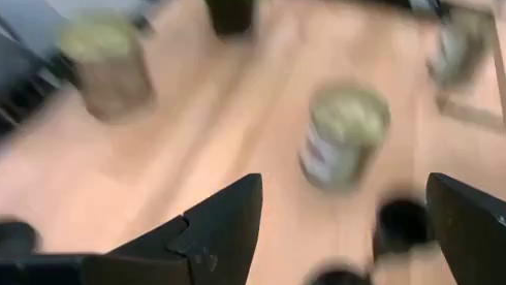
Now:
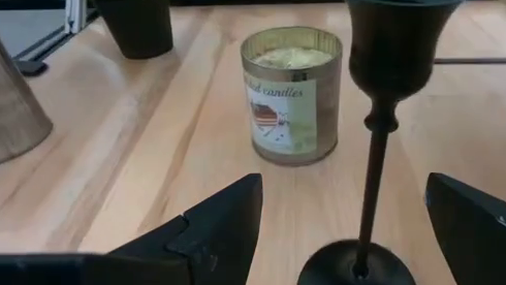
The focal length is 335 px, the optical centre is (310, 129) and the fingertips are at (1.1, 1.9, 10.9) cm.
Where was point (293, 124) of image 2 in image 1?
[334, 168]
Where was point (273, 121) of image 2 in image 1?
[319, 157]
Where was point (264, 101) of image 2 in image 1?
[317, 142]
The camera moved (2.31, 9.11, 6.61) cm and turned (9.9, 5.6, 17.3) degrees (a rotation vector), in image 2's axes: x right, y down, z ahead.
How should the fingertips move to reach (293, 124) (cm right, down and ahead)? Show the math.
Match in image 1: (334, 168)
Lens distortion: small
Without the rotation = (334, 168) rotated by (-9.9, -5.6, -17.3) degrees = (322, 223)
Parallax in y = 223 - 124 = 99 px
Pixels from centre = 223 - 129 = 94 px
Depth = (focal length · move down - pixels from centre · move ahead) / parallax = (335 · 9.11 - 94 · 6.61) / 99 = (3051.85 - 621.34) / 99 = 2430.51 / 99 = 24.6 cm
Right of the camera = (x - centre x) · depth / focal length = (293 - 310) · 24.6 / 335 = -1.2 cm
Down from the camera = (y - centre y) · depth / focal length = (124 - 129) · 24.6 / 335 = -0.4 cm
Offset = (right, down, depth) - fingertips = (-1.2, -0.4, 24.6) - (1.1, 1.9, 10.9) = (-2.3, -2.3, 13.7) cm
Between the fingers? no
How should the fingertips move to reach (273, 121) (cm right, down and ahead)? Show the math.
Match in image 1: (319, 157)
Lens distortion: small
Without the rotation = (319, 157) rotated by (-9.9, -5.6, -17.3) degrees = (303, 217)
Parallax in y = 217 - 121 = 96 px
Pixels from centre = 217 - 129 = 88 px
Depth = (focal length · move down - pixels from centre · move ahead) / parallax = (335 · 9.11 - 88 · 6.61) / 96 = (3051.85 - 581.68) / 96 = 2470.17 / 96 = 25.7 cm
Right of the camera = (x - centre x) · depth / focal length = (273 - 310) · 25.7 / 335 = -2.8 cm
Down from the camera = (y - centre y) · depth / focal length = (121 - 129) · 25.7 / 335 = -0.6 cm
Offset = (right, down, depth) - fingertips = (-2.8, -0.6, 25.7) - (1.1, 1.9, 10.9) = (-3.9, -2.5, 14.8) cm
Between the fingers? no
